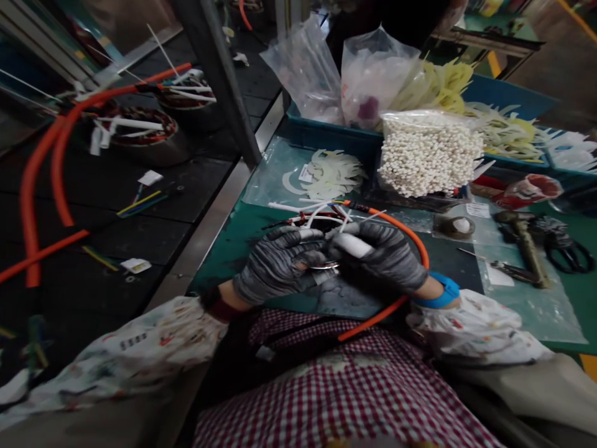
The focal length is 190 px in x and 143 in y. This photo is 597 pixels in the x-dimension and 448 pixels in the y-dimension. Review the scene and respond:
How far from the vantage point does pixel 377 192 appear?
369mm

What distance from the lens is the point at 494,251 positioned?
36.6cm

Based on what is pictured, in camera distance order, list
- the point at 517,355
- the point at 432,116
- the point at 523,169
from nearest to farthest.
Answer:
1. the point at 517,355
2. the point at 432,116
3. the point at 523,169

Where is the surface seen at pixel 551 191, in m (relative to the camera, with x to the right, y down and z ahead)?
(0.554, -0.096, 0.364)

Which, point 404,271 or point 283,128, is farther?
point 283,128

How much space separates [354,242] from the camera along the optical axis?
0.218 m

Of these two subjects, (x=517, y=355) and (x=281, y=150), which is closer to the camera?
(x=517, y=355)

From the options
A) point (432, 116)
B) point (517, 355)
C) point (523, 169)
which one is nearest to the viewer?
point (517, 355)

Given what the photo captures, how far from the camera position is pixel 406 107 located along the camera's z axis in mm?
315

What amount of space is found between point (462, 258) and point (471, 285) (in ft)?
0.219

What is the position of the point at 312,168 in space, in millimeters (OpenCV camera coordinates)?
(33, -163, 436)

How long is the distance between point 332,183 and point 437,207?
0.771 feet

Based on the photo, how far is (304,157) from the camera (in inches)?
17.91

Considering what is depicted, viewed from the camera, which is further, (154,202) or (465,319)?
(154,202)

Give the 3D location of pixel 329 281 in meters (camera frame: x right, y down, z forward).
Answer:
(0.056, 0.134, 0.334)

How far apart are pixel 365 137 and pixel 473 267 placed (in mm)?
411

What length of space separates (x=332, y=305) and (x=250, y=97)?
0.708 m

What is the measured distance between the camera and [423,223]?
384 millimetres

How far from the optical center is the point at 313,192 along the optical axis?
40.7 cm

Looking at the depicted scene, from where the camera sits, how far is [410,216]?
39.0cm

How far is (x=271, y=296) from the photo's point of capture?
25.8cm

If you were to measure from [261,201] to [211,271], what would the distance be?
189 millimetres

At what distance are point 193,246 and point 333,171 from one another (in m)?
0.332
